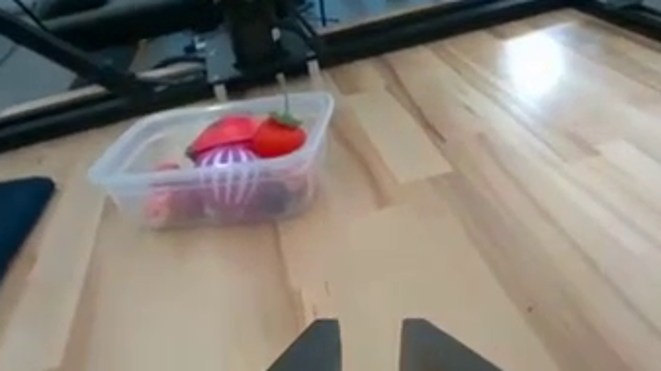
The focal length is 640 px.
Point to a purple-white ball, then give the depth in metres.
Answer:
(221, 174), 0.427 metres

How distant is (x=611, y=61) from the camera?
58.7 cm

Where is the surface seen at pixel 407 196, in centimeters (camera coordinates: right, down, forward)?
(5.4, 0.8, 44.9)

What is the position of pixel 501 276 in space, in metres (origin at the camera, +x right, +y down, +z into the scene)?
(0.095, 0.051, 0.351)

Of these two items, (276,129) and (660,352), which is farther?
(276,129)

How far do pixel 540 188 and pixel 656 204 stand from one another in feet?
0.229

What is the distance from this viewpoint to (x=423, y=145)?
0.512 meters

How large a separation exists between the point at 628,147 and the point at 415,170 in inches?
5.86

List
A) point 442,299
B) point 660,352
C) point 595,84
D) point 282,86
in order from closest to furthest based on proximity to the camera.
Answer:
point 660,352
point 442,299
point 595,84
point 282,86

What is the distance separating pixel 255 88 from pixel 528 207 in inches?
15.36

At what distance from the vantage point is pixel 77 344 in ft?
1.216

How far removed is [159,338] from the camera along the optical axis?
36.2 cm

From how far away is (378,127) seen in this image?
1.840 feet

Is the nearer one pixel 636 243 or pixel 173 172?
pixel 636 243

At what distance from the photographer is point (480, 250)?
0.377 m

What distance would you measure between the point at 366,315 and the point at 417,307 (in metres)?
0.028

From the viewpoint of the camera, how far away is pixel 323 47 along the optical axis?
739 mm

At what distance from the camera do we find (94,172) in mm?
459
